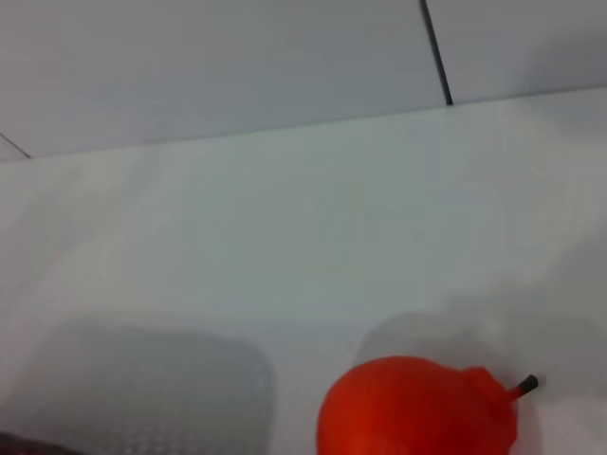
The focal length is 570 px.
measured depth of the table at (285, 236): 391 mm
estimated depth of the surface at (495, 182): 351 mm
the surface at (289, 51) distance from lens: 382 mm
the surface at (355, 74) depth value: 390 mm
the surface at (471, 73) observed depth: 371 mm
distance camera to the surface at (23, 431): 386 mm
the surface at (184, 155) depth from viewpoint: 485 mm
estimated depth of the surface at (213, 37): 383 mm
